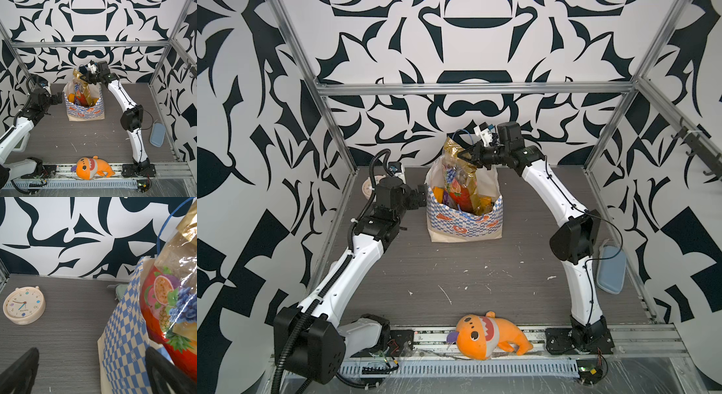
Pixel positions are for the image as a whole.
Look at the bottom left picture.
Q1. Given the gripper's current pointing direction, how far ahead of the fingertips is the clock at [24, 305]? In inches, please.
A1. Around 10.1 in

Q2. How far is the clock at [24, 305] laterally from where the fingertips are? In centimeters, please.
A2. Left 22.2 cm

